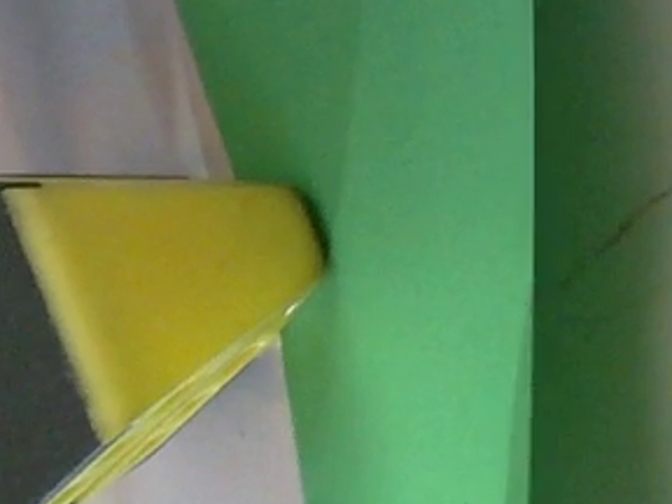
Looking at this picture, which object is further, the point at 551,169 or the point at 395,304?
the point at 395,304

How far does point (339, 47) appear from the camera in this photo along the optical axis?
0.392 ft

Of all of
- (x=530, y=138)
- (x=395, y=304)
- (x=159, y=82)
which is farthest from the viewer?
(x=159, y=82)

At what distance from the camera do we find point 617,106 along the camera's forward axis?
3.43 inches

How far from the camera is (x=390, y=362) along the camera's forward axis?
5.10 inches

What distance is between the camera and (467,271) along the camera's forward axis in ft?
0.355

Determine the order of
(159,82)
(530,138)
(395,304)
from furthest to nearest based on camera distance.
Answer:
(159,82) → (395,304) → (530,138)

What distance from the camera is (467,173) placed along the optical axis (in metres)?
0.103

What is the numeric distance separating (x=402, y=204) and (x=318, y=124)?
2.1cm

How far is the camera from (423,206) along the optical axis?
11.2 cm

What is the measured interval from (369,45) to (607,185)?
3.7cm

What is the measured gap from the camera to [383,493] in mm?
142

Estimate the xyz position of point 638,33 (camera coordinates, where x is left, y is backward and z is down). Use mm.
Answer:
(-28, -83, -20)

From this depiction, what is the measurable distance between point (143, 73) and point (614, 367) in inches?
4.58

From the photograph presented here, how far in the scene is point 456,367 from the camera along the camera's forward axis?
0.116 meters

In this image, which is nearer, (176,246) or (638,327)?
(638,327)

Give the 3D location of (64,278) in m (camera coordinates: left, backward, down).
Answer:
(0.034, -0.122, 0.003)

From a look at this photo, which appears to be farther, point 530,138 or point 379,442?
point 379,442

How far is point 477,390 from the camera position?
113mm

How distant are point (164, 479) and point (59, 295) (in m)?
0.146

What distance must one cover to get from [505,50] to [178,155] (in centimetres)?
10.0

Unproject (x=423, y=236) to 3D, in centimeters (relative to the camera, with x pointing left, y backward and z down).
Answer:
(-1.1, -11.4, -0.2)
